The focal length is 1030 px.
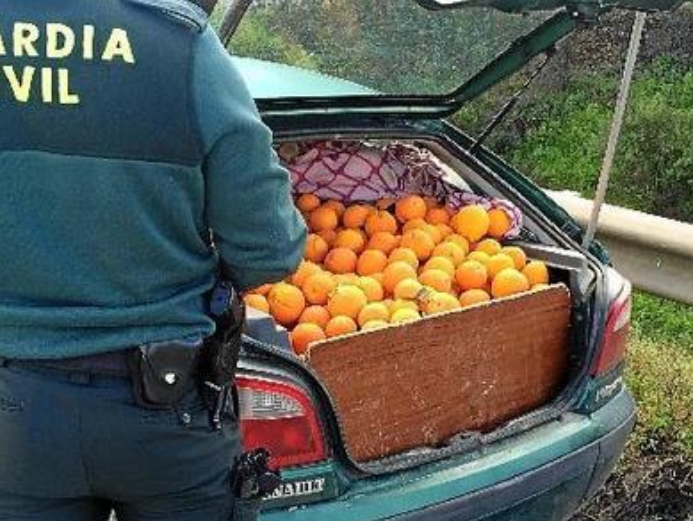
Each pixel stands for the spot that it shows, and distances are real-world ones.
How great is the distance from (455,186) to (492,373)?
40.1 inches

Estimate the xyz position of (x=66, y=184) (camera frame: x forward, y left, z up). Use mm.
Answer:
(1779, 479, 129)

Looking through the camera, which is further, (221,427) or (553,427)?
(553,427)

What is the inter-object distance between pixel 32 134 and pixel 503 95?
8.84 ft

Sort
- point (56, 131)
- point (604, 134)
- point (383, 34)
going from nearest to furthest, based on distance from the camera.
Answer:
point (56, 131) → point (383, 34) → point (604, 134)

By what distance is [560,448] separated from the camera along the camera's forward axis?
2.85 meters

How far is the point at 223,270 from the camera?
2.04m

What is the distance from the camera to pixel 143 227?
1822mm

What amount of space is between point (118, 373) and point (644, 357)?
2.85 metres

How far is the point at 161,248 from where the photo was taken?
186cm

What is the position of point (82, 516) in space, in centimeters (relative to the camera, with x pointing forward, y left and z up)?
(206, 53, -51)

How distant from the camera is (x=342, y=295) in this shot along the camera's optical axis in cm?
302

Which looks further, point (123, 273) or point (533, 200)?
point (533, 200)

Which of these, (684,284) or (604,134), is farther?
(604,134)

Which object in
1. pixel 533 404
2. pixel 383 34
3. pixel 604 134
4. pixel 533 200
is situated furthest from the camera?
pixel 604 134

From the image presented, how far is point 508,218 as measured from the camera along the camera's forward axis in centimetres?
358

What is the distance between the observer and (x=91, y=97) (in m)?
1.76

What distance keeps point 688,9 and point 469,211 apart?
31.5 ft

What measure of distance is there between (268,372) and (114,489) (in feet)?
1.94

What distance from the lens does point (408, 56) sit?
13.7 feet

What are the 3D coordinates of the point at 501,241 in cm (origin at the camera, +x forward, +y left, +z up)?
(356, -54, 6)

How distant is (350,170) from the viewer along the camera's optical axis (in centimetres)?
376

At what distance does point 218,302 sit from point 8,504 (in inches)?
22.2
